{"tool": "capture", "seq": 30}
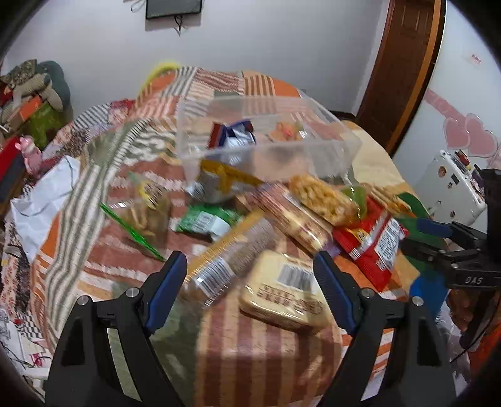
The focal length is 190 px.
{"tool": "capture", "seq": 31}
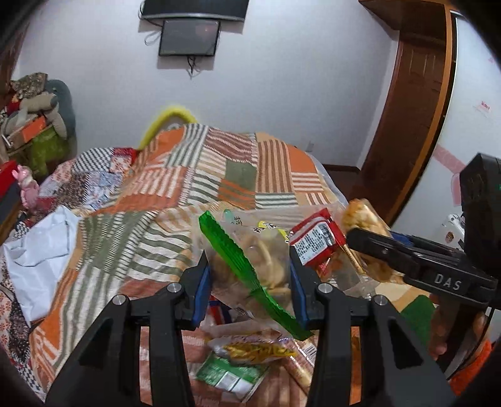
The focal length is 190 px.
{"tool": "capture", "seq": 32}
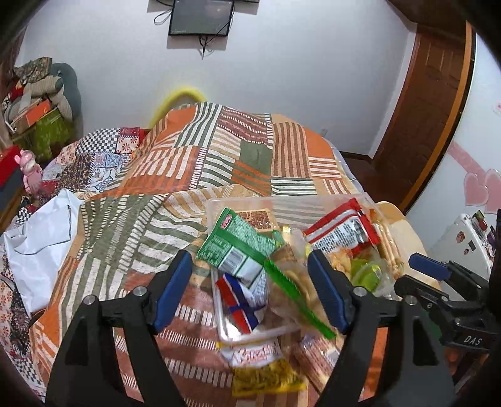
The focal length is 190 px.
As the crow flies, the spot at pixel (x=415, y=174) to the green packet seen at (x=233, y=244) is 2082 mm.
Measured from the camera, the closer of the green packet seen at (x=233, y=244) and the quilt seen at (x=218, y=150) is the green packet.
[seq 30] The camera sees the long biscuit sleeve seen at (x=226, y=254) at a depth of 158 mm.
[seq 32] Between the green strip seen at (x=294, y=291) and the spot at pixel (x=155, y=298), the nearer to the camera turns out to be the spot at pixel (x=155, y=298).
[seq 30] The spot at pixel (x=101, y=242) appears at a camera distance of 177 mm.
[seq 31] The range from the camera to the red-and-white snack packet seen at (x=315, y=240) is 256 mm.
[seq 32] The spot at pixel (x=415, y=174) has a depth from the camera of 1387 mm.
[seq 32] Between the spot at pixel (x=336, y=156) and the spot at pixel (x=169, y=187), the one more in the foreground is the spot at pixel (x=169, y=187).
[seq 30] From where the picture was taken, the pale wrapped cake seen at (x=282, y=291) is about 132 mm away.
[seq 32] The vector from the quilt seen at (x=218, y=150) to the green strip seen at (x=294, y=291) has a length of 425 mm.
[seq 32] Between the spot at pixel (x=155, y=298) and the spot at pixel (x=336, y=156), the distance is 702 mm.
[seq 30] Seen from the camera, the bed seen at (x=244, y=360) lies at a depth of 115 mm.
